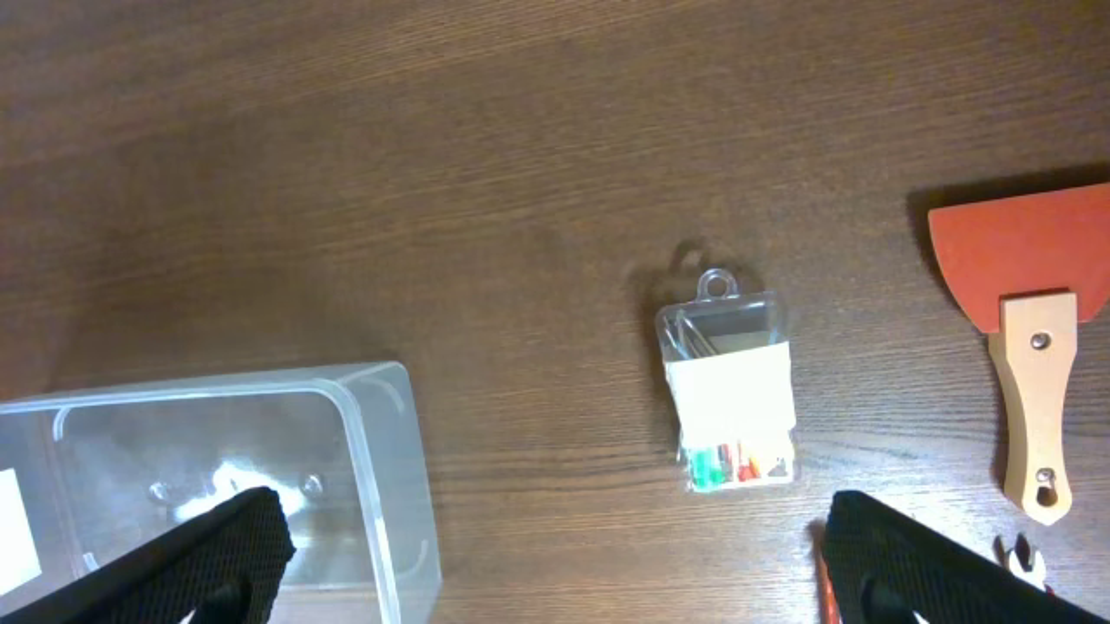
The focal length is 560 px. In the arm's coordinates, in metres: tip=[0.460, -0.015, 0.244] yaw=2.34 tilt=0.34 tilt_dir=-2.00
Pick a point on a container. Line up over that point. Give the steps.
Container: pixel (125, 456)
Going straight down, the gripper lands at: (604, 320)
Gap right in the image ≈ -0.345 m
Gap up in the image ≈ -0.109 m
Image right, in the arm's axes = (cos(yaw), sin(yaw)) = (cos(2.34), sin(2.34)) = (-0.696, 0.718)
Image up, in the arm's axes = (-sin(yaw), cos(yaw)) = (-0.718, -0.696)
Move = gap right · image right + gap up · image up = -0.345 · (-0.696, 0.718) + (-0.109) · (-0.718, -0.696) = (0.318, -0.172) m
Target = tip + move = (0.460, -0.015) + (0.318, -0.172) = (0.778, -0.187) m
Distance to move = √(0.318² + (-0.172)²) = 0.362 m
Lined up before moving (within 0.02 m)? 0.362 ≥ 0.02, so no
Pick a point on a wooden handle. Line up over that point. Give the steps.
Wooden handle: pixel (1034, 340)
Going straight down, the gripper lands at: (604, 320)
Gap right in the image ≈ 0.232 m
Gap up in the image ≈ -0.003 m
Image right, in the arm's axes = (cos(yaw), sin(yaw)) = (cos(2.34), sin(2.34)) = (-0.696, 0.718)
Image up, in the arm's axes = (-sin(yaw), cos(yaw)) = (-0.718, -0.696)
Move = gap right · image right + gap up · image up = 0.232 · (-0.696, 0.718) + (-0.003) · (-0.718, -0.696) = (-0.159, 0.169) m
Target = tip + move = (0.460, -0.015) + (-0.159, 0.169) = (0.301, 0.154) m
Distance to move = √((-0.159)² + 0.169²) = 0.232 m
Lined up before moving (within 0.02 m)? 0.232 ≥ 0.02, so no
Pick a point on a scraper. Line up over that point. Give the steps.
Scraper: pixel (1018, 245)
Going straight down, the gripper lands at: (604, 320)
Gap right in the image ≈ 0.218 m
Gap up in the image ≈ 0.047 m
Image right, in the arm's axes = (cos(yaw), sin(yaw)) = (cos(2.34), sin(2.34)) = (-0.696, 0.718)
Image up, in the arm's axes = (-sin(yaw), cos(yaw)) = (-0.718, -0.696)
Move = gap right · image right + gap up · image up = 0.218 · (-0.696, 0.718) + 0.047 · (-0.718, -0.696) = (-0.185, 0.124) m
Target = tip + move = (0.460, -0.015) + (-0.185, 0.124) = (0.275, 0.109) m
Distance to move = √((-0.185)² + 0.124²) = 0.223 m
Lined up before moving (within 0.02 m)? 0.223 ≥ 0.02, so no
